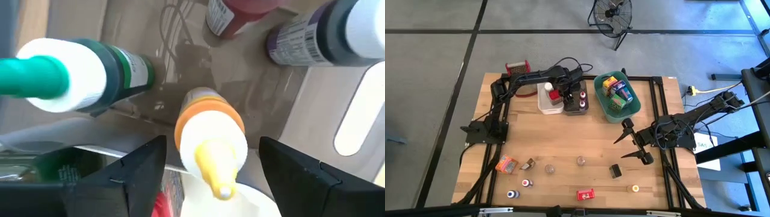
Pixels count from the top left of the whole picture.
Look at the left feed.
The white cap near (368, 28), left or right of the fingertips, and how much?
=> Roughly 2.2 in right.
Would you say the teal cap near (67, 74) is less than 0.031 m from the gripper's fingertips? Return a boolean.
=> false
